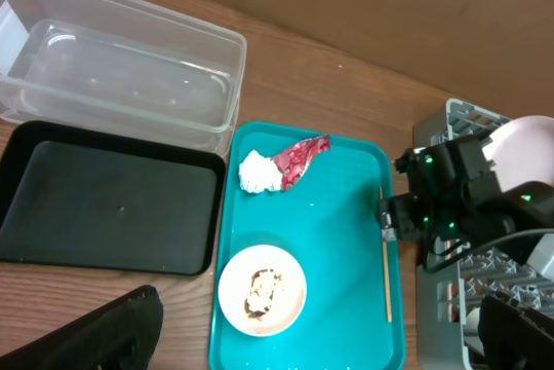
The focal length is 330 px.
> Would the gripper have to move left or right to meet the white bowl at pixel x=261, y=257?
left
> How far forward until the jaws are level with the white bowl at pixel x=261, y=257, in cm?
32.3
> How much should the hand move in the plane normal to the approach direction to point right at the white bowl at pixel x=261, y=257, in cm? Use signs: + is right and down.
[-9.0, 23.7]
